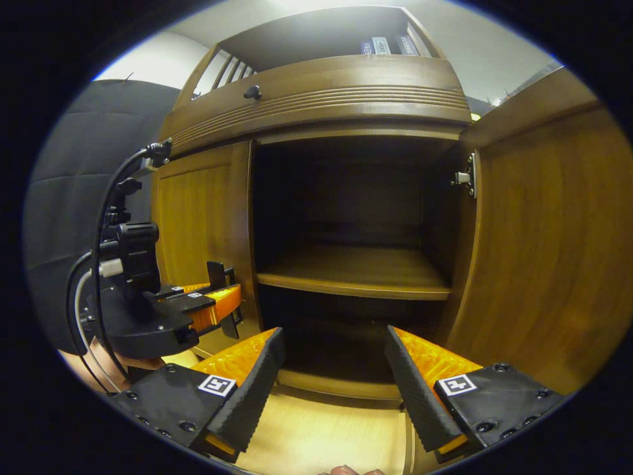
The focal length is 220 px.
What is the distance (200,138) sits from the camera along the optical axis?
0.894ft

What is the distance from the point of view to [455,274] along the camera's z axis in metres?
0.216

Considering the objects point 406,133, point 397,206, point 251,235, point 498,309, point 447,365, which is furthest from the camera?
point 397,206

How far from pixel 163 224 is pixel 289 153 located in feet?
0.957

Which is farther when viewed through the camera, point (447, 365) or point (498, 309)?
point (498, 309)

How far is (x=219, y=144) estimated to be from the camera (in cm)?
27.7

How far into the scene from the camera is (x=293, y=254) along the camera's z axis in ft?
1.359

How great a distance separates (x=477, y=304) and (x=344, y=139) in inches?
10.77

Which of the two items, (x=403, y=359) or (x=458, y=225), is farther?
(x=458, y=225)

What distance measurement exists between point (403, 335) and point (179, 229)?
381mm

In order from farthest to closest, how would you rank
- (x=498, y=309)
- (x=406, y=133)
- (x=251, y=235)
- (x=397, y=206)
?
(x=397, y=206) > (x=251, y=235) > (x=406, y=133) > (x=498, y=309)

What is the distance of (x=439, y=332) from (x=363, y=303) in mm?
365

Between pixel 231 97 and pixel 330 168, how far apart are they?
1.126 ft

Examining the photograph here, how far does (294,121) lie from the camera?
0.754ft

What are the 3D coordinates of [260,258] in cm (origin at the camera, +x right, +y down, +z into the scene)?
(-8.7, 3.7, 31.4)

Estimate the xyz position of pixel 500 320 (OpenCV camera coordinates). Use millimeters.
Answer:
(149, 78, 111)

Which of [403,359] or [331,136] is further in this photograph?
[331,136]

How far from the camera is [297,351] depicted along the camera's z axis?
450 mm

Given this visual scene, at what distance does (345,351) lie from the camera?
44.7 cm

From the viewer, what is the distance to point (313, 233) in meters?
0.582

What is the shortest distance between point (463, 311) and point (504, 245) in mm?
105

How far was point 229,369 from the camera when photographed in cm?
8.4

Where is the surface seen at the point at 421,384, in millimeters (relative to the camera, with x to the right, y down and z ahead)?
(44, 74, 63)
